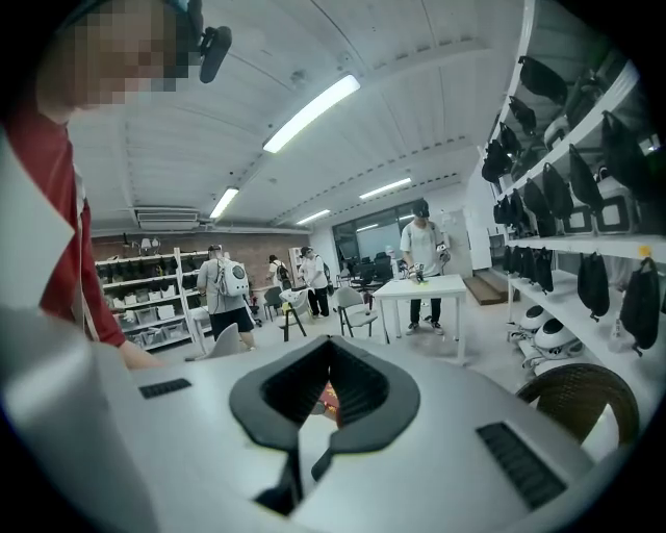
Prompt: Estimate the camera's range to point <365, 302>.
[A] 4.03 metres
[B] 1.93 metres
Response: B

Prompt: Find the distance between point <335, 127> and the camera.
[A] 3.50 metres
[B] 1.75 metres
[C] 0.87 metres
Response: B

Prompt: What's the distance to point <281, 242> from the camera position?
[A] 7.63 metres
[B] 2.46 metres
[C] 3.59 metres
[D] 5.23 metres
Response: D

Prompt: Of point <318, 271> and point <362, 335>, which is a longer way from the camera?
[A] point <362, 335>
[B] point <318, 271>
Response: B

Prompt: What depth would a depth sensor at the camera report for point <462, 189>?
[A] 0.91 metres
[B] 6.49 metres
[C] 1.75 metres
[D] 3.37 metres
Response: D

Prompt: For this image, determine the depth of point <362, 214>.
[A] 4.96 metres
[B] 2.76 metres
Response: A

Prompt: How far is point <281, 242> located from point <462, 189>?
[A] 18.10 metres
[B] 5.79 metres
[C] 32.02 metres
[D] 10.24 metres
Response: B

